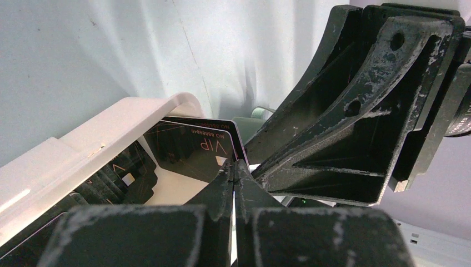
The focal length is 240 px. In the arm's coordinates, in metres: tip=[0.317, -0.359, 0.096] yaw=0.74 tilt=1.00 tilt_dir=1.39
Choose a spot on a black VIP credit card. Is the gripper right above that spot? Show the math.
Black VIP credit card: at (191, 149)
Going straight down, the gripper lands at: (209, 155)
Offset right in the image ~ -0.006 m
Offset up in the image ~ 0.004 m
Image right, in the arm's axes = (cos(yaw), sin(yaw)) = (cos(0.74), sin(0.74)) = (0.738, 0.674)
Image up, in the arm's axes = (-sin(yaw), cos(yaw)) = (-0.674, 0.738)
Move = offset right * image right + offset up * image up = -0.006 * (0.738, 0.674) + 0.004 * (-0.674, 0.738) = (-0.007, -0.001) m
New position = tip + move = (0.317, -0.359) + (-0.007, -0.001) = (0.310, -0.360) m
Distance to move = sqrt((-0.007)**2 + (-0.001)**2) = 0.007 m
Lined up (within 0.02 m)? 0.007 < 0.02, so yes
